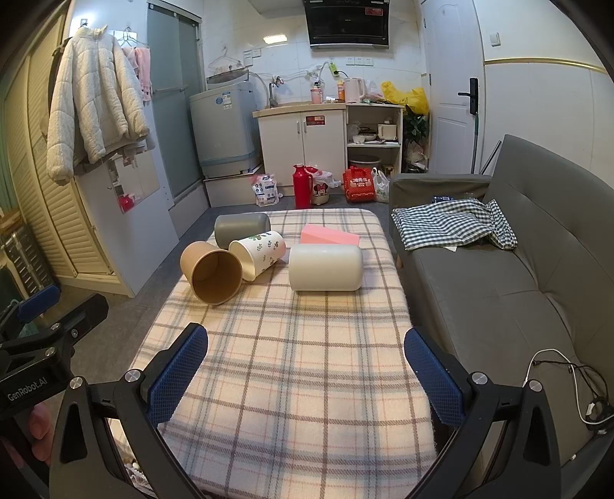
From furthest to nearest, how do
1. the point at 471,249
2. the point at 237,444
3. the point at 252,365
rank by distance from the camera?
the point at 471,249
the point at 252,365
the point at 237,444

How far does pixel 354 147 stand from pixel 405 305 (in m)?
1.92

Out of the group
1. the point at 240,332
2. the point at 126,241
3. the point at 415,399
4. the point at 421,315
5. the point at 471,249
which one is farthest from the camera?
the point at 126,241

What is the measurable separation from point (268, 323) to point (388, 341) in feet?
0.54

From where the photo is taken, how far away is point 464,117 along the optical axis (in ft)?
3.69

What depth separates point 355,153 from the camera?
6.424ft

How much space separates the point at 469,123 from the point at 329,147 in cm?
113.7

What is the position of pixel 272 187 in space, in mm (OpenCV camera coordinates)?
(-292, -592, 1913)

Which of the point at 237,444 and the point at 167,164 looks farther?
the point at 167,164

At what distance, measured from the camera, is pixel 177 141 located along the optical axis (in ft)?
5.03

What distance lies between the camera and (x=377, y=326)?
0.30m

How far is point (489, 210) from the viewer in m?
0.82

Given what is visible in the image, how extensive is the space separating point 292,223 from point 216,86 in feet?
7.00

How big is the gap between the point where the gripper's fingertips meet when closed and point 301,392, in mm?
156

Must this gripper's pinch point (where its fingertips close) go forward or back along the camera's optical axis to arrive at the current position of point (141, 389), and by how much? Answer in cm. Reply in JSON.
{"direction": "back", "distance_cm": 7.4}

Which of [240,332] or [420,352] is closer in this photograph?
[420,352]

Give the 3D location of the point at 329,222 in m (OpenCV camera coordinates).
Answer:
(0.052, -0.081, 0.542)

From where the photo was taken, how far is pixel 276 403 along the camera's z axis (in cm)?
22.5

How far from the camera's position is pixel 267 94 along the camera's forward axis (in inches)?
73.35

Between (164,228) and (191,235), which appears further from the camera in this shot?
(191,235)

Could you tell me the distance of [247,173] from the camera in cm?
189.7

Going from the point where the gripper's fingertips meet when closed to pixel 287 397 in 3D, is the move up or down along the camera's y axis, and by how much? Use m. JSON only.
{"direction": "down", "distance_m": 0.119}

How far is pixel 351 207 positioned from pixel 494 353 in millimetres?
1546

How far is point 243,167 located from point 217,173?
26.3 centimetres

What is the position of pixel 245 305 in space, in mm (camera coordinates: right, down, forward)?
(-95, 74, 353)

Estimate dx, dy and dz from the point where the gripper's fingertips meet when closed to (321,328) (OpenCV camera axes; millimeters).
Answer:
(19, 58, 179)

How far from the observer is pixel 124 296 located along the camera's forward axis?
1.13m
